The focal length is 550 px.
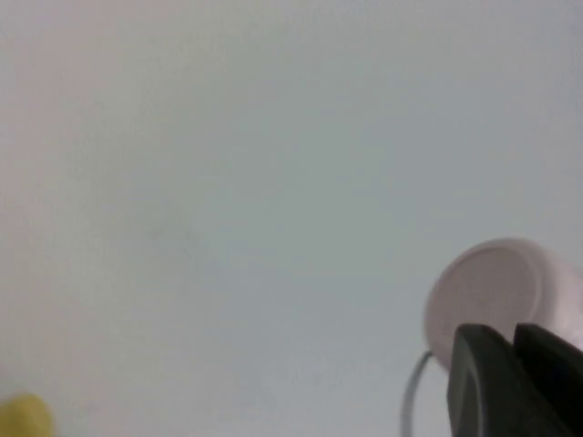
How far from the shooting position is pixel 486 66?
503 mm

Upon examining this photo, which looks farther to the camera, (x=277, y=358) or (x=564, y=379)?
(x=277, y=358)

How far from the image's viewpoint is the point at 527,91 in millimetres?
511

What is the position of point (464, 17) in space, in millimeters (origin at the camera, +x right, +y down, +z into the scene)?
(152, -184, 497)

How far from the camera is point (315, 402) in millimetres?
502

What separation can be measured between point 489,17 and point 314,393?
37.3cm

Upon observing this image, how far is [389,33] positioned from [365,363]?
296mm

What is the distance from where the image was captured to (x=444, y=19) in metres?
0.49

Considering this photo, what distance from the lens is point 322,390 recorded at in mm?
502

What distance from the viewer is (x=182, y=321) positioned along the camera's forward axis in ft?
1.57

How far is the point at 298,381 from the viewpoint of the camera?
498mm

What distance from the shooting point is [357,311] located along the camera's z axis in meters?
0.50

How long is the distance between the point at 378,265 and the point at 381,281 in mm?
15

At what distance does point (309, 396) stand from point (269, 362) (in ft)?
0.16

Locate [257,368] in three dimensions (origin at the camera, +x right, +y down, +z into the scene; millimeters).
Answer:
(-32, 128, 492)

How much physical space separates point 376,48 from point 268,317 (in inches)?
10.04

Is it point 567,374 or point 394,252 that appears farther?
point 394,252

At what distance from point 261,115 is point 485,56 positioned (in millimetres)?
209

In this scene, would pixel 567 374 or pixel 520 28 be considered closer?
pixel 567 374

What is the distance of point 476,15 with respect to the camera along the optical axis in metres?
0.50

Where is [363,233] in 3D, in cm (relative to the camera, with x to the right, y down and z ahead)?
(6.3, 0.9, 49.8)
